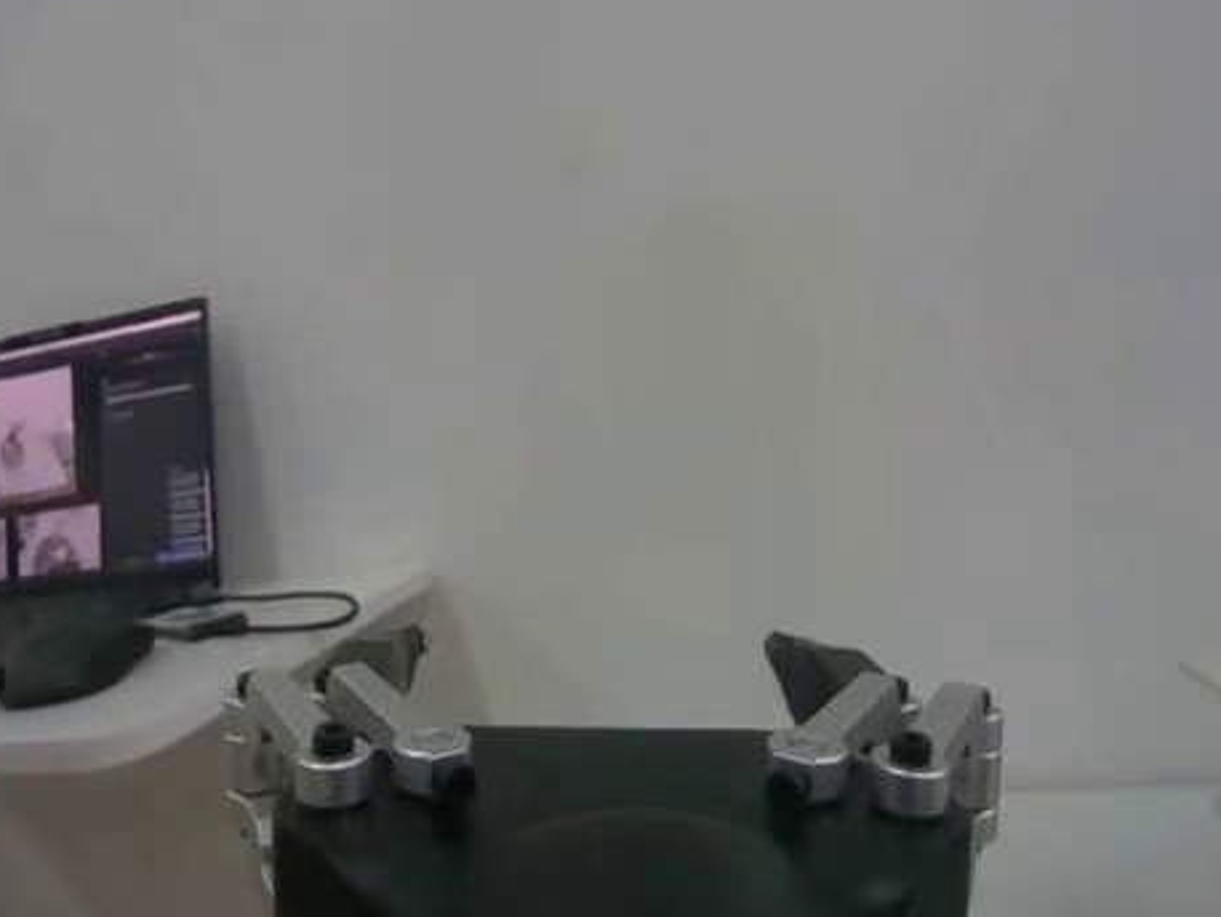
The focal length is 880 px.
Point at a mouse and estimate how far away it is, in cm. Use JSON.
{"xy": [70, 659], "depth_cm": 47.1}
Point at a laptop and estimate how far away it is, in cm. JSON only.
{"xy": [59, 417], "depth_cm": 77.4}
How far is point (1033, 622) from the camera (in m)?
0.600
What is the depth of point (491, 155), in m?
0.699
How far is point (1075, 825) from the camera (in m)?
0.551
